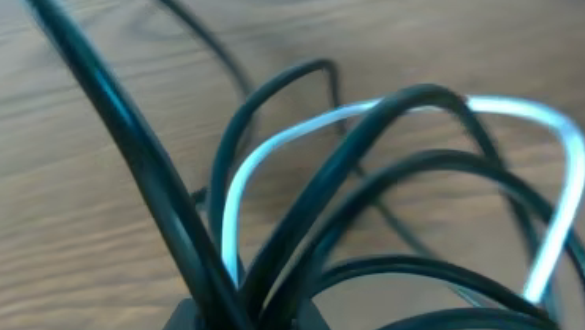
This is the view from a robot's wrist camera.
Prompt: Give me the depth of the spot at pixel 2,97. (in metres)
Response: 0.441 metres

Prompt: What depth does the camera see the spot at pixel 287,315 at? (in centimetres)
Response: 8.1 centimetres

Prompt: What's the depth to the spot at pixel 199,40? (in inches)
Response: 17.4 inches

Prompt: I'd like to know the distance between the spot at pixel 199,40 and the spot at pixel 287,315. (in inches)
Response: 15.5 inches

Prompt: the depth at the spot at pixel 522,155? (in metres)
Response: 0.375 metres

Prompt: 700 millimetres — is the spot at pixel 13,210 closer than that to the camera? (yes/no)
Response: yes

